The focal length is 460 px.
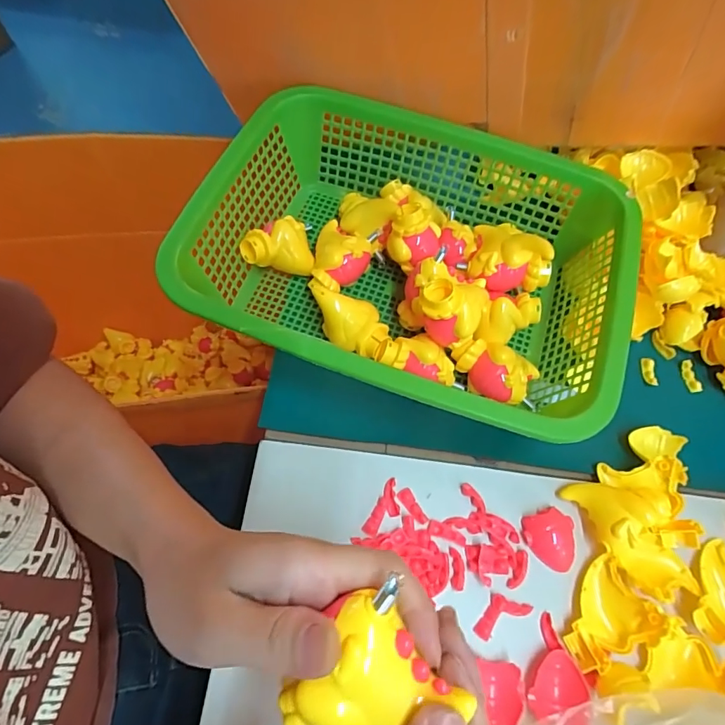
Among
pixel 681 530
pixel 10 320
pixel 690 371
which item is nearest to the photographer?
pixel 10 320

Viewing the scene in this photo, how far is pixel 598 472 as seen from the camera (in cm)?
37.7

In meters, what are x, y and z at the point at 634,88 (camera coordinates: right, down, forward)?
(0.231, -0.233, 0.388)

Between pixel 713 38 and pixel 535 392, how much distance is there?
0.290 metres

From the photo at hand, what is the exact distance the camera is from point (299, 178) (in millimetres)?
481

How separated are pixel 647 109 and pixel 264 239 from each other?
35.3 centimetres

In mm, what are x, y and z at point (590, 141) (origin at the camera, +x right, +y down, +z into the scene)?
(222, -215, 444)

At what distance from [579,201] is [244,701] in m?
0.482

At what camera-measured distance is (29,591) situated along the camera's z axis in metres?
0.236

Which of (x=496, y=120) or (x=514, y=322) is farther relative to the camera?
(x=496, y=120)

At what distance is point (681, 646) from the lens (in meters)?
0.324

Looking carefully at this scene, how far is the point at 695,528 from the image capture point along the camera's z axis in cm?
33.6

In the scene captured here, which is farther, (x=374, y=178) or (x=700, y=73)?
(x=374, y=178)

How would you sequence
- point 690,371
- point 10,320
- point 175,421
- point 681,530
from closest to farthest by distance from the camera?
point 10,320 < point 681,530 < point 690,371 < point 175,421

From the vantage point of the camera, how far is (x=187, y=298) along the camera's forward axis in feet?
1.082

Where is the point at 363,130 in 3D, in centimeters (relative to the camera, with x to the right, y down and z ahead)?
(0.1, -22.3, 43.9)

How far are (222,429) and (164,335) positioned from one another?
1.910 ft

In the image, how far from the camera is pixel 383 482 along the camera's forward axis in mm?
367

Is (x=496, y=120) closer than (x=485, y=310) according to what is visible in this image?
No

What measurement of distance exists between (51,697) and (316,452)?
0.695 feet

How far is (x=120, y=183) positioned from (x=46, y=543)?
0.578m

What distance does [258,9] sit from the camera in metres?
0.415

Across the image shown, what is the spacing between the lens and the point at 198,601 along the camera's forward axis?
0.181 metres
